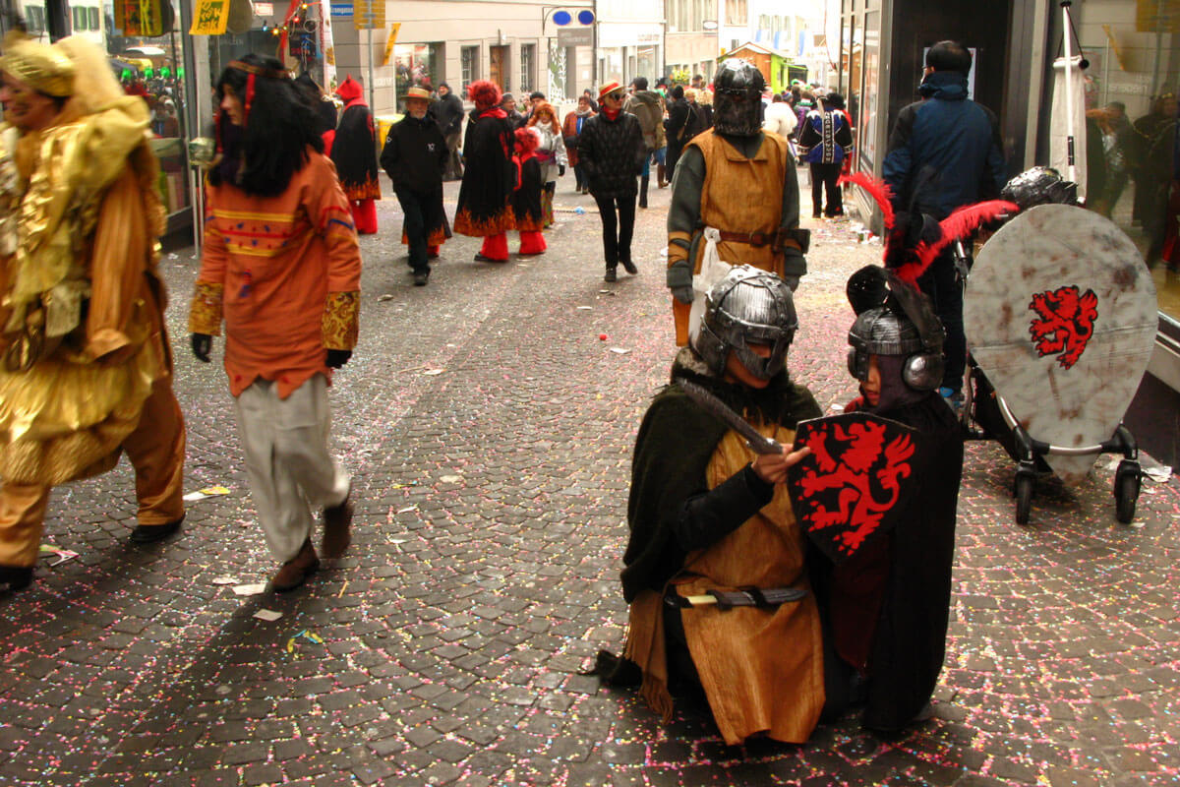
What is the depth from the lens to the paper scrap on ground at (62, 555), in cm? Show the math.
Edges: (41, 545), (77, 557)
Physical size across the line of sight ≈ 15.9 cm
Apparent size = √((77 − 41)² + (557 − 545)²) = 38 px
Focal length ≈ 1220 px
Distance = focal length × physical size / apparent size = 1220 × 15.9 / 38 = 510.5 cm
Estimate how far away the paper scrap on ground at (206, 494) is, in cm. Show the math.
Edges: (182, 498), (229, 488)
Physical size across the line of sight ≈ 22.1 cm
Apparent size = √((229 − 182)² + (498 − 488)²) = 48 px
Distance = focal length × physical size / apparent size = 1220 × 22.1 / 48 = 561.7 cm
